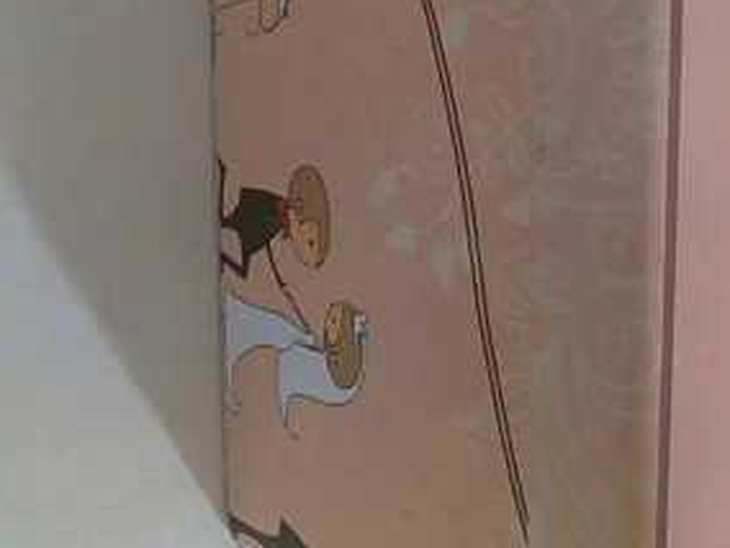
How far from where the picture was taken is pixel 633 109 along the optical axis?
8.1 cm

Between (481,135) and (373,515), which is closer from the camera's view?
(481,135)

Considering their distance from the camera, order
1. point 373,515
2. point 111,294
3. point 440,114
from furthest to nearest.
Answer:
point 111,294 → point 373,515 → point 440,114

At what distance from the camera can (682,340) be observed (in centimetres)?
8.4

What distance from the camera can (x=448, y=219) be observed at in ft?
0.342

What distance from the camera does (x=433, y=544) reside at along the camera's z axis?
0.114 m

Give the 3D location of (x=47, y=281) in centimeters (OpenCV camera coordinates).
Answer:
(-4.2, 0.1, 14.0)

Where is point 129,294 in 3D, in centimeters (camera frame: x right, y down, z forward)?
(-3.3, 0.3, 14.6)

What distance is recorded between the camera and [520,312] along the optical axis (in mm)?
96

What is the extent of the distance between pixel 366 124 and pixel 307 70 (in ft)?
0.048

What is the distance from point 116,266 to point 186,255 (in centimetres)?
1.0

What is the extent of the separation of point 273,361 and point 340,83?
0.136 feet

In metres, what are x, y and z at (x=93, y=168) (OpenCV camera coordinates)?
(-0.036, -0.014, 0.142)

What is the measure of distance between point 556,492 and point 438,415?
0.78 inches

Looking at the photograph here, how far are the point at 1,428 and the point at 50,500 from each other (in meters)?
0.012

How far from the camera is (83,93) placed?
141 mm

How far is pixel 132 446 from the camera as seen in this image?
0.148 metres

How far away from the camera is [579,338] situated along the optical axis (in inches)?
3.48

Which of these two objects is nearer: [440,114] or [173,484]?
[440,114]

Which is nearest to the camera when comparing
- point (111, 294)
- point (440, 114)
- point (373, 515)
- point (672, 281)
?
point (672, 281)

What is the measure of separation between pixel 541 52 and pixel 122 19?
0.240ft

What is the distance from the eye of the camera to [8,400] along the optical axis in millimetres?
138

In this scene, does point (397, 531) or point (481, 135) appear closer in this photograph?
point (481, 135)
